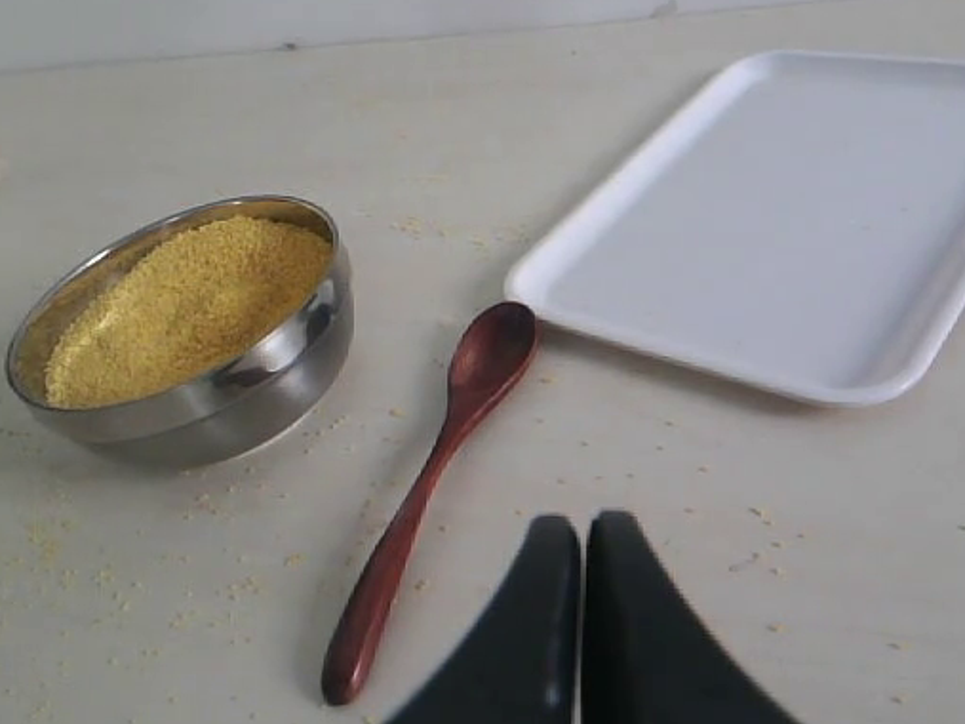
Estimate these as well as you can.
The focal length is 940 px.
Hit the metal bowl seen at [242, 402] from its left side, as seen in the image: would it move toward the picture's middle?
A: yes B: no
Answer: A
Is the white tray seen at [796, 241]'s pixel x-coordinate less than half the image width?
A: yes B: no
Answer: B
